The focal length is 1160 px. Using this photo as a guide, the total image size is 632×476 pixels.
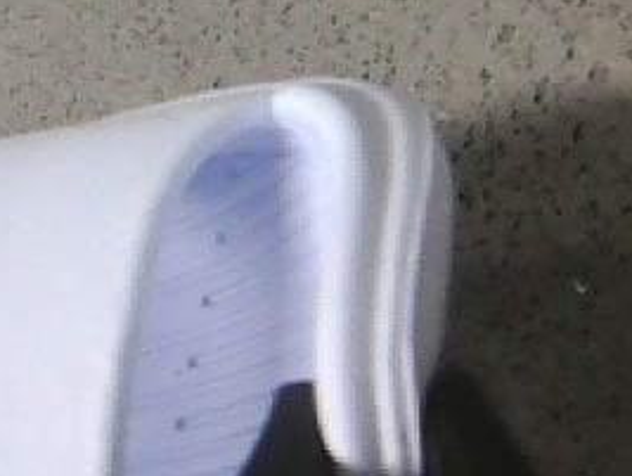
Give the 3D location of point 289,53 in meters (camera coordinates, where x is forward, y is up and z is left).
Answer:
(0.297, 0.048, 0.007)

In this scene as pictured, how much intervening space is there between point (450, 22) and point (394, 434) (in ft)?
0.572

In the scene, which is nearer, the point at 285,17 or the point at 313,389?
the point at 313,389

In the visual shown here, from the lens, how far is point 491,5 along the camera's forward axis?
0.253 meters

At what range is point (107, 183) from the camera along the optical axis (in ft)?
0.548

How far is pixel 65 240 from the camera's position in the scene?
0.167 metres

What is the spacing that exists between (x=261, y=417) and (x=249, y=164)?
3.4 centimetres

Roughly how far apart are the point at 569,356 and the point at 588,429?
1.4 centimetres

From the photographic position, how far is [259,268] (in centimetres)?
15.8

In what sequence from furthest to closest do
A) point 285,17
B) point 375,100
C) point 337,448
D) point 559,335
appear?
point 285,17 → point 559,335 → point 375,100 → point 337,448

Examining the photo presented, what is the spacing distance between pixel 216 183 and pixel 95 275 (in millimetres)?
22

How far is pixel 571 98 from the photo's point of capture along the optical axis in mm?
233

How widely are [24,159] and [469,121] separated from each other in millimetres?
105

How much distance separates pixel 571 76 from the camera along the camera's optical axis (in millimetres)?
234

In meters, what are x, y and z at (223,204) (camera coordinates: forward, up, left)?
(0.158, 0.005, 0.012)

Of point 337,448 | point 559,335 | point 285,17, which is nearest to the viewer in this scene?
point 337,448

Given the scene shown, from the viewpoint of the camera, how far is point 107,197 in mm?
166

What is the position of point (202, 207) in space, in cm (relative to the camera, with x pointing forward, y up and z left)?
(15.9, 0.4, 1.5)

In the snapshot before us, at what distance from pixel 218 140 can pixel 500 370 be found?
0.099 meters

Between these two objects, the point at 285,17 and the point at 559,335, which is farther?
the point at 285,17

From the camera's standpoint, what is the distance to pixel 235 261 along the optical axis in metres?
0.159

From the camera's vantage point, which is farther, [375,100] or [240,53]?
[240,53]

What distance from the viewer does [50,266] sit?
6.54 inches
